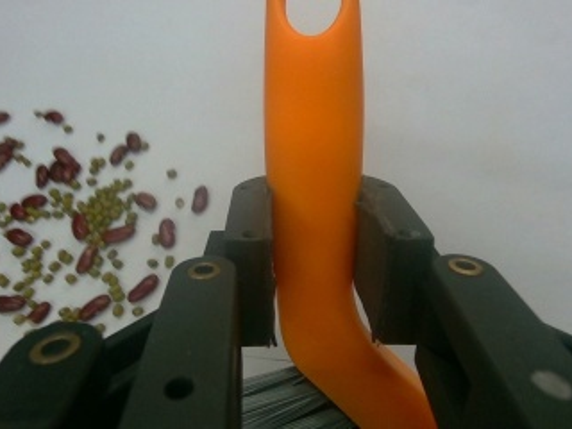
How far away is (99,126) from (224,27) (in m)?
0.112

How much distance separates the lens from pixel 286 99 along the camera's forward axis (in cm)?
8.5

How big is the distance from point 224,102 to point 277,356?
0.153 m

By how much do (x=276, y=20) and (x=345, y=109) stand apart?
25mm

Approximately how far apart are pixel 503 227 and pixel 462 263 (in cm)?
11.5

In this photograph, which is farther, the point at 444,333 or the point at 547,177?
the point at 547,177

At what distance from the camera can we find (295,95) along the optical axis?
0.276ft

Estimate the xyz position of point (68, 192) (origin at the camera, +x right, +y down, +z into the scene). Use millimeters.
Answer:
(-122, -13, 217)

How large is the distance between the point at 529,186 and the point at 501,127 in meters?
0.037

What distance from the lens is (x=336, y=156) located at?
0.086 metres

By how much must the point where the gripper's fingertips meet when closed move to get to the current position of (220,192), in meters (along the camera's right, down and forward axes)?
(-0.042, -0.018, 0.090)

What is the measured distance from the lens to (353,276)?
95 millimetres

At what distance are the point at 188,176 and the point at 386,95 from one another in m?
0.120

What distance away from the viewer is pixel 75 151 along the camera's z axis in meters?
0.234

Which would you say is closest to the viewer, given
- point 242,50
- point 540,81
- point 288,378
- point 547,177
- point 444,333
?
point 444,333

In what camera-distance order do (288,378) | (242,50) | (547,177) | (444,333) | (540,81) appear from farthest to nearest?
1. (242,50)
2. (540,81)
3. (547,177)
4. (288,378)
5. (444,333)

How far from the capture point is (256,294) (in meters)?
0.077

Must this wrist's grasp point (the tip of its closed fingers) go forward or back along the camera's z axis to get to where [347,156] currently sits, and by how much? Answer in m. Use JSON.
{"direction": "back", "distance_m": 0.025}

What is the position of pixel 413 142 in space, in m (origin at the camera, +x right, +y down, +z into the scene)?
(0.066, -0.037, 0.201)

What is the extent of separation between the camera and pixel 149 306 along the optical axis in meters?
0.175

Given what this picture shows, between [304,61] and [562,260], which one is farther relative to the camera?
[562,260]

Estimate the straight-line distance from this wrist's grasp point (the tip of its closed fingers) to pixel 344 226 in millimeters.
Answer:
22

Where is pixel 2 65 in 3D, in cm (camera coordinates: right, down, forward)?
(-21.8, -11.5, 29.6)

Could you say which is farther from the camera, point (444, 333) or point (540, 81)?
point (540, 81)

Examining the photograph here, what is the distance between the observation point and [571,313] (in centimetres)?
14.9

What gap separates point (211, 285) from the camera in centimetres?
6.7

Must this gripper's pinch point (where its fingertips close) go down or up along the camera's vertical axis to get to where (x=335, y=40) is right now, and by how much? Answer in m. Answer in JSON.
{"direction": "up", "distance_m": 0.043}
